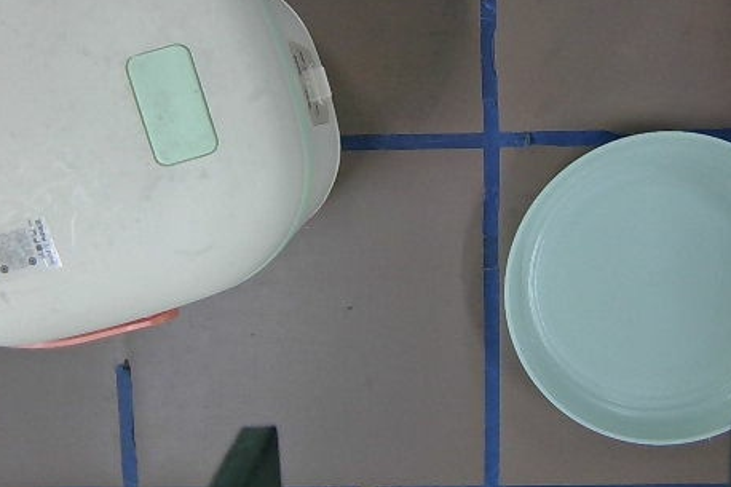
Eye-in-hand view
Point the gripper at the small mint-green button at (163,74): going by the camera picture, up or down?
It has to go up to point at the small mint-green button at (163,74).

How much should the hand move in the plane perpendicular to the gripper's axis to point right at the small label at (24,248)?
Move 184 millimeters left and 13 millimeters up to align with the small label at (24,248).

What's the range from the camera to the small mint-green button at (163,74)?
The camera is 293 millimeters from the small mint-green button at (163,74).

